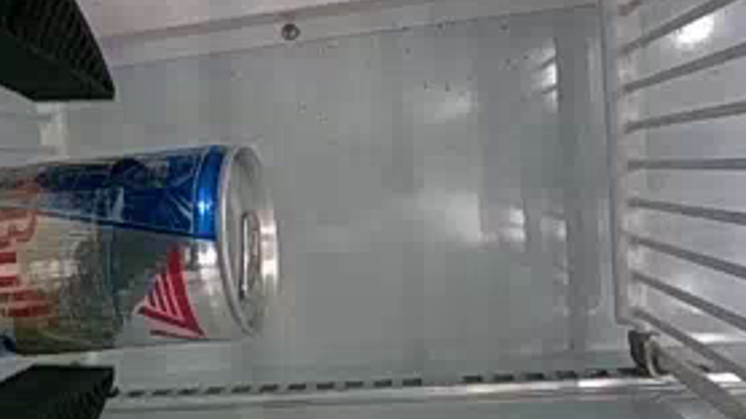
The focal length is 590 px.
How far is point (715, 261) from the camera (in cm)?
19.7
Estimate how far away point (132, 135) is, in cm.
31.6
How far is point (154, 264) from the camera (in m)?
0.136
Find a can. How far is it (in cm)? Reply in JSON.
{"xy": [97, 253], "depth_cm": 13.8}
